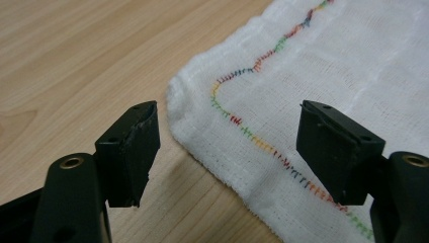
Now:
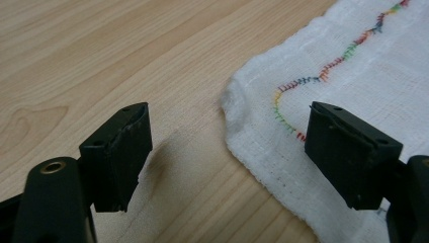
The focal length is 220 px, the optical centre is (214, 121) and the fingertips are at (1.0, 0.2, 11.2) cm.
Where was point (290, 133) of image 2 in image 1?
[225, 117]
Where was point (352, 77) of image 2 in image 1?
[281, 66]
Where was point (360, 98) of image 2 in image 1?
[286, 83]
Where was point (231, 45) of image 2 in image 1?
[179, 47]
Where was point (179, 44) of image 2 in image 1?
[134, 49]
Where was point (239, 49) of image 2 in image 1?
[186, 50]
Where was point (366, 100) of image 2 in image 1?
[291, 85]
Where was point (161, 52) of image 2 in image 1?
[118, 58]
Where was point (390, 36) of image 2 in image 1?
[316, 29]
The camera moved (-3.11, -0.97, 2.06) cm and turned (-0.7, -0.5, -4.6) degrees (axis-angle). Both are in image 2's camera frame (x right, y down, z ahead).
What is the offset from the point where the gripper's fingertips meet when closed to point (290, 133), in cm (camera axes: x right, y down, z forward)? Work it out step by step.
In image 1: (225, 117)
Lens distortion: small
Corrected for the turn = (225, 117) rotated by (0.7, 0.5, 4.6) degrees = (227, 115)
Disparity in x = 227 - 290 = -63 px
Pixels from centre = 227 - 214 = 13 px
Depth = (focal length · move right - pixels from centre · move ahead) / disparity = (220 · (-3.11) - 13 · 2.06) / (-63) = (-684.2 - 26.78) / (-63) = -710.98 / (-63) = 11.3 cm
Right of the camera = (x - centre x) · depth / focal length = (290 - 214) · 11.3 / 220 = 3.9 cm
Down from the camera = (y - centre y) · depth / focal length = (133 - 121) · 11.3 / 220 = 0.6 cm
From the fingertips = (right, down, depth) - fingertips = (3.9, 0.6, 11.3) - (1.0, 0.2, 11.2) = (2.9, 0.4, 0.1) cm
Between the fingers? maybe
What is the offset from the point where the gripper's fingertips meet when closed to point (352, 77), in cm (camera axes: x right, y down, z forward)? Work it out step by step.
In image 1: (281, 66)
Lens distortion: small
Corrected for the turn = (281, 66) rotated by (0.7, 0.5, 4.6) degrees = (288, 69)
Disparity in x = 288 - 352 = -64 px
Pixels from centre = 288 - 214 = 74 px
Depth = (focal length · move right - pixels from centre · move ahead) / disparity = (220 · (-3.11) - 74 · 2.06) / (-64) = (-684.2 - 152.44) / (-64) = -836.64 / (-64) = 13.1 cm
Right of the camera = (x - centre x) · depth / focal length = (352 - 214) · 13.1 / 220 = 8.2 cm
Down from the camera = (y - centre y) · depth / focal length = (77 - 121) · 13.1 / 220 = -2.6 cm
From the fingertips = (right, down, depth) - fingertips = (8.2, -2.6, 13.1) - (1.0, 0.2, 11.2) = (7.2, -2.8, 1.9) cm
Between the fingers? no
